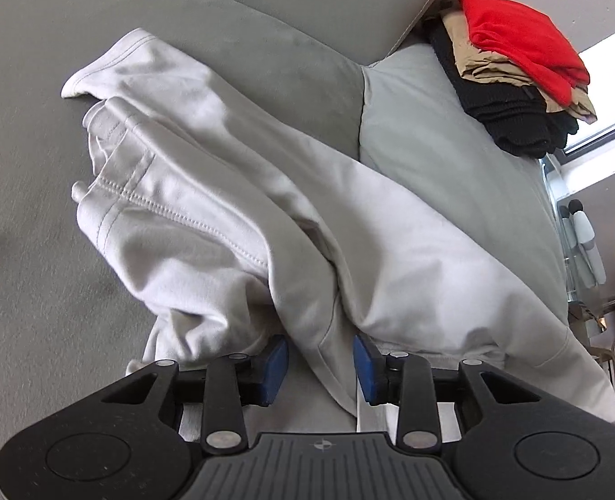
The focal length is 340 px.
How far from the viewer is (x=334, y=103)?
1.050 ft

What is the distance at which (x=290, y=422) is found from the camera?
0.540 feet

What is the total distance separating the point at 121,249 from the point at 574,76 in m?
0.560

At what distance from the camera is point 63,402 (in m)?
0.108

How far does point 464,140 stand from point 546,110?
151mm

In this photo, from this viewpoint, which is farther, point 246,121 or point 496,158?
point 496,158

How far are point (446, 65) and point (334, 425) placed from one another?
1.452 feet

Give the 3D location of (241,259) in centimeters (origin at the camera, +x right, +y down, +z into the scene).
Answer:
(-2.8, 0.4, 14.3)

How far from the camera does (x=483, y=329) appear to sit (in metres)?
0.180

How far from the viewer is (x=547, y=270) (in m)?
0.307

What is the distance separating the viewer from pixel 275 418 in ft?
0.525

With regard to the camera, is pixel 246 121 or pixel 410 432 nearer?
pixel 410 432

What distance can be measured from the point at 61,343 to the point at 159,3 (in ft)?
1.001

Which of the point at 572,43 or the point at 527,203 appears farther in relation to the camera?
the point at 572,43

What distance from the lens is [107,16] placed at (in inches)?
7.90

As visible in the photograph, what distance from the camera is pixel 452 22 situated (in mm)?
375

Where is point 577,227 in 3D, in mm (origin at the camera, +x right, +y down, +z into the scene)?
(646, -62, 616)
